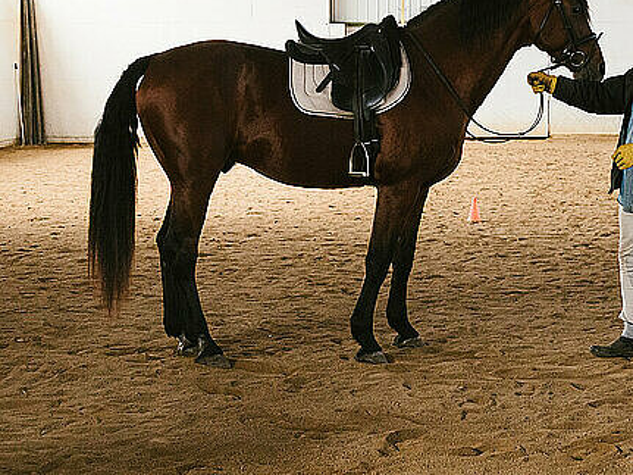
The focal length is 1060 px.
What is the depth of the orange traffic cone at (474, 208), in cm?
936.7
